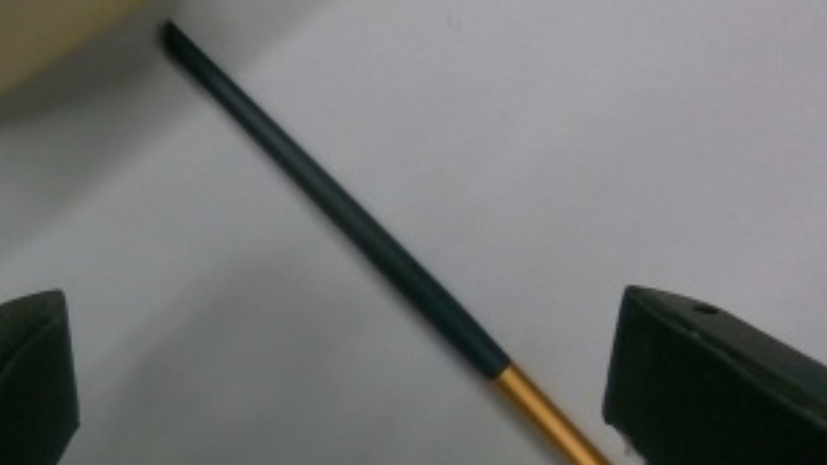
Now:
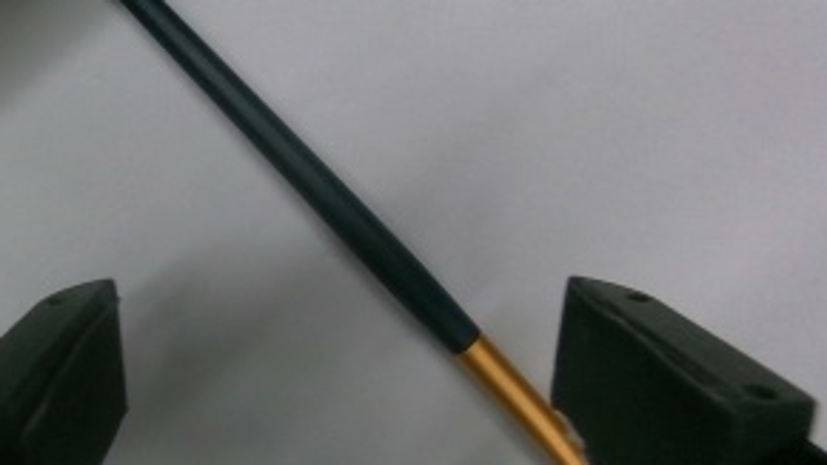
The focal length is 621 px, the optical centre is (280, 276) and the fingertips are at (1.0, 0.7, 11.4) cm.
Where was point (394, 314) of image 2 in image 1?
[428, 339]
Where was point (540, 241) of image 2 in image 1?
[576, 273]
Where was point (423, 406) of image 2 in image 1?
[451, 433]
